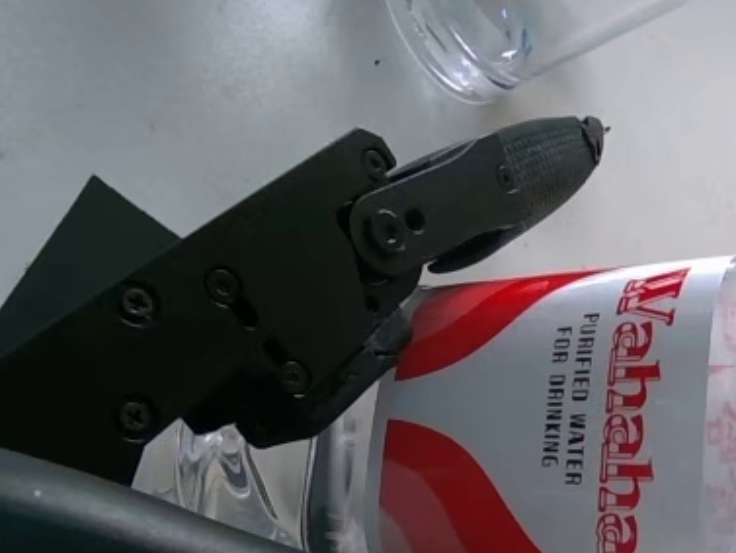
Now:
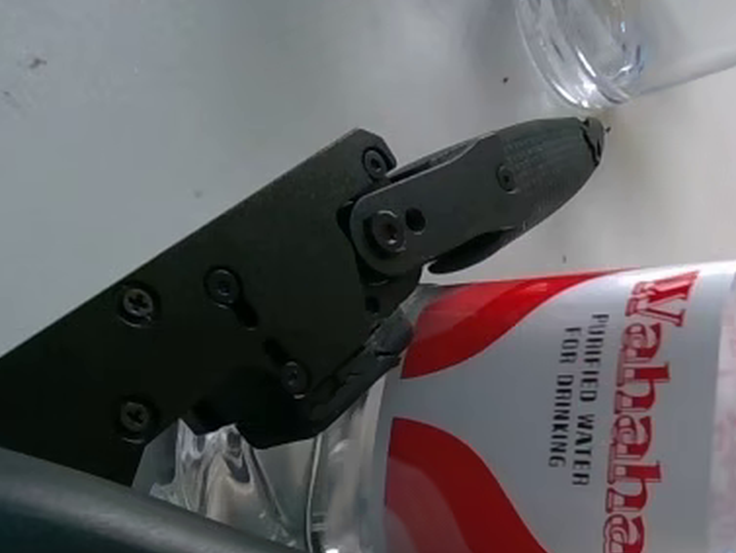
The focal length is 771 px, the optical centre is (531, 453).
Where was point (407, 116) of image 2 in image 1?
[264, 90]
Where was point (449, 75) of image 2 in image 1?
[313, 52]
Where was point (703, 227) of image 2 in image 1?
[614, 224]
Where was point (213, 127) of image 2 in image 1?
[22, 83]
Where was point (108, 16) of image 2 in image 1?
out of view
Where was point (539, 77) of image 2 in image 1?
[415, 60]
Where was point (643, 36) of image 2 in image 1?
[527, 18]
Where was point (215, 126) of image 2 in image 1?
[25, 81]
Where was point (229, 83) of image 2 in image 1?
[40, 37]
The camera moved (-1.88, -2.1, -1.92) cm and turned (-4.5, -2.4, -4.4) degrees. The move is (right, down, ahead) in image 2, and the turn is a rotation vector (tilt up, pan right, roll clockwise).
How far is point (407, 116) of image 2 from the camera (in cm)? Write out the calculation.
Same point in image 1: (264, 90)
Lens distortion: small
Corrected for the turn = (264, 90) rotated by (4.5, 2.4, 4.4) degrees = (321, -1)
Disparity in y = -1 - 116 = -117 px
Pixels from centre = -1 - 453 = -454 px
Depth = (focal length * move down - pixels from centre * move ahead) / disparity = (771 * (-2.1) - (-454) * (-1.92)) / (-117) = (-1619.1 - 871.68) / (-117) = -2490.78 / (-117) = 21.3 cm
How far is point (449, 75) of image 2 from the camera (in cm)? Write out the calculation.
Same point in image 1: (313, 52)
Lens distortion: small
Corrected for the turn = (313, 52) rotated by (4.5, 2.4, 4.4) degrees = (373, -39)
Disparity in y = -39 - 75 = -114 px
Pixels from centre = -39 - 453 = -492 px
Depth = (focal length * move down - pixels from centre * move ahead) / disparity = (771 * (-2.1) - (-492) * (-1.92)) / (-114) = (-1619.1 - 944.64) / (-114) = -2563.74 / (-114) = 22.5 cm
